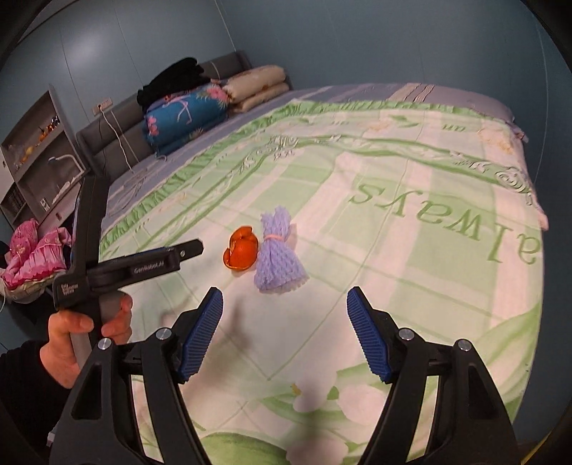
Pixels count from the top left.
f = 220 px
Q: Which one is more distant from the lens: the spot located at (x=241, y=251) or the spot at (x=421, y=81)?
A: The spot at (x=421, y=81).
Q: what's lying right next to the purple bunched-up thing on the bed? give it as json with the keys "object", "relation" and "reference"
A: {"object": "orange-red ring-shaped thing", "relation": "next to", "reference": "purple bunched-up thing"}
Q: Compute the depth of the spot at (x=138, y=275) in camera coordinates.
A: 145 millimetres.
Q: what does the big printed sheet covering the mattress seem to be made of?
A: some kind of fabric
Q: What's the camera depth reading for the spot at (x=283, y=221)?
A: 314 millimetres.
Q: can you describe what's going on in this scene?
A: it's a bedroom with a large bed covered in a pale sheet with green patterns and lettering, and a couple of small items are lying on it. pillows and folded bedding are piled near the headboard, with shelves off to the left. a hand at the left is holding a black device, and black gripper fingers reach in from the bottom.
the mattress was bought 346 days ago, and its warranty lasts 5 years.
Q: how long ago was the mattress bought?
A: the mattress was bought 346 days ago.
